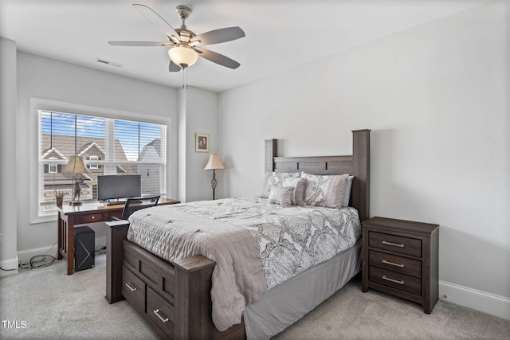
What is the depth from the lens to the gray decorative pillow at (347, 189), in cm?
302.1
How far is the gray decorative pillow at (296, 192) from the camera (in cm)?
311.3
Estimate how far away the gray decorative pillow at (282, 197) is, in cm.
306.0
